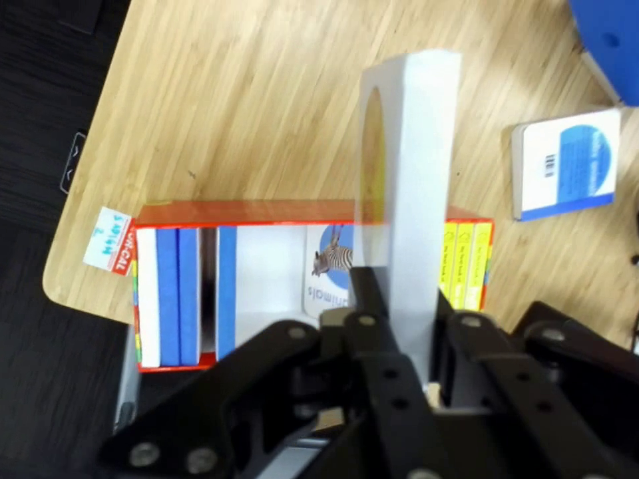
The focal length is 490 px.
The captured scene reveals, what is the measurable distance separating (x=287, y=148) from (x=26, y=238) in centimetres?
98.0

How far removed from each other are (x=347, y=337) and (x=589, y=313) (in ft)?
1.634

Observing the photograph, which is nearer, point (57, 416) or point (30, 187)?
point (30, 187)

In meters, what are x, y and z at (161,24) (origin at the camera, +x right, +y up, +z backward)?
(-0.119, 0.162, -0.365)

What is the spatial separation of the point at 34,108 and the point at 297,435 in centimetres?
118.6

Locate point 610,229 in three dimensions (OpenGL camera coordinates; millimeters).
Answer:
(296, 10, -506)

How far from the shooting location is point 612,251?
514 mm

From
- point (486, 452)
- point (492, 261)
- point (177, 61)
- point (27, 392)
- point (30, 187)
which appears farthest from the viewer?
point (27, 392)

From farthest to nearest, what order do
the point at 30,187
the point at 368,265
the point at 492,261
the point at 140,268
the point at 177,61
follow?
the point at 30,187
the point at 492,261
the point at 177,61
the point at 140,268
the point at 368,265

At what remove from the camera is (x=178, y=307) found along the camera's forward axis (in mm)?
328

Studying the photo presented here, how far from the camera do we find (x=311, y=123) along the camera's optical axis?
1.341ft

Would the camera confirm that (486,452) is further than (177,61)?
No

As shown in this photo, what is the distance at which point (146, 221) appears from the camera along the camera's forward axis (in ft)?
1.039

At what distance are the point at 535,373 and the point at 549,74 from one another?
0.419m

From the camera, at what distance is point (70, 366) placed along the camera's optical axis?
122.8 cm

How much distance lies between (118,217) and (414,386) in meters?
0.353

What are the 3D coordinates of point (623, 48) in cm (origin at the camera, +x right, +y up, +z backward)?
(24.0, 15.1, -39.5)

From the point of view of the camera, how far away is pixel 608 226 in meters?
0.505

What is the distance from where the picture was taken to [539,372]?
0.099m

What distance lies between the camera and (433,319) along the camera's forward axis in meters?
0.137

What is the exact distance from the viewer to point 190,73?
14.88 inches

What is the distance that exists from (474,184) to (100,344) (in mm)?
1095

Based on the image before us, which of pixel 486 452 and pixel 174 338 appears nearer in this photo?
pixel 486 452
